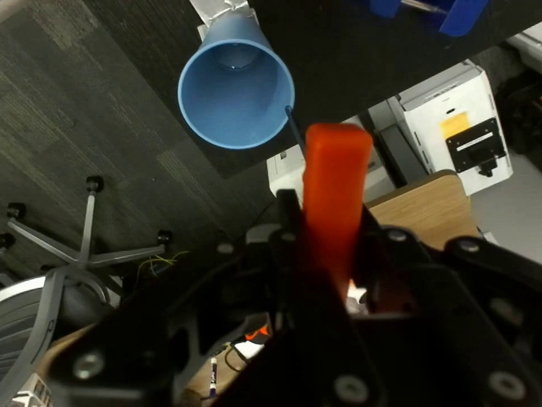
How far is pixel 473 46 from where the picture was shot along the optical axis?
417mm

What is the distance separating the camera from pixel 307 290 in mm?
94

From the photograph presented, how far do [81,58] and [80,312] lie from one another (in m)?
0.72

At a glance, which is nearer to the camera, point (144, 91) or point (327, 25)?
point (327, 25)

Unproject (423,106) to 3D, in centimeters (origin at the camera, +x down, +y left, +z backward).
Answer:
(-23.7, -37.3, -103.5)

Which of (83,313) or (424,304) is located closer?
(424,304)

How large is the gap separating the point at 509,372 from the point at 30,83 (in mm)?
1432

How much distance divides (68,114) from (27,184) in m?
0.34

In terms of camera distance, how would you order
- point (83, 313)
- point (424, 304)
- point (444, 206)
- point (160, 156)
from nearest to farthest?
1. point (424, 304)
2. point (444, 206)
3. point (83, 313)
4. point (160, 156)

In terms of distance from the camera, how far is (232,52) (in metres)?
0.38

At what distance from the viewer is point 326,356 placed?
0.07 meters

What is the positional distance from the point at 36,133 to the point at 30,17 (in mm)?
367

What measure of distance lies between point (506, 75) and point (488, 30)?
1129mm

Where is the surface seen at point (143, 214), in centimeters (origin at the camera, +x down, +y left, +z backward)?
(4.2, 48.4, -154.6)

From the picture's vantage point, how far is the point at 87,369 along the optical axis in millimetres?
75

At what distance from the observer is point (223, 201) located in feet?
5.04

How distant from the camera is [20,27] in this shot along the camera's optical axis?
1.12m

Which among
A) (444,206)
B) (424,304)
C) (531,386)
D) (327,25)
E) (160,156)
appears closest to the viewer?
(531,386)

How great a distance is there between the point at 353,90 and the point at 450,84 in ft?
2.28

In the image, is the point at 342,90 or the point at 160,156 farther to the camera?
the point at 160,156

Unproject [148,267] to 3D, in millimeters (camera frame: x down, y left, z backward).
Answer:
(268, 518, -1721)

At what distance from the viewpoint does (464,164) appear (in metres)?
1.14

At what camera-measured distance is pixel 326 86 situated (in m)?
0.44
